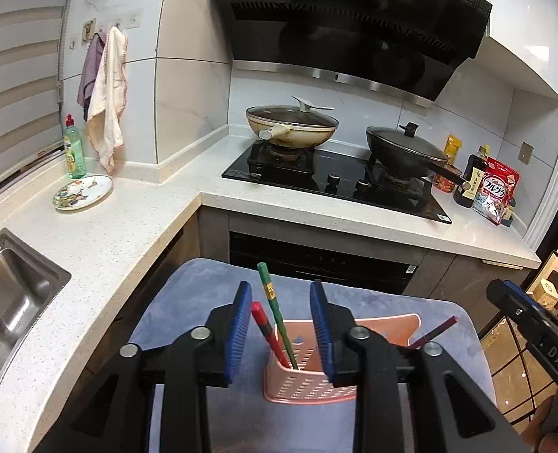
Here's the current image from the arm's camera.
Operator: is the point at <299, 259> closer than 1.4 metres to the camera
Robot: yes
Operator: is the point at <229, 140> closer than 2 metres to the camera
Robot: yes
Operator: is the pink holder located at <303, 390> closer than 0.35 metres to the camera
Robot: yes
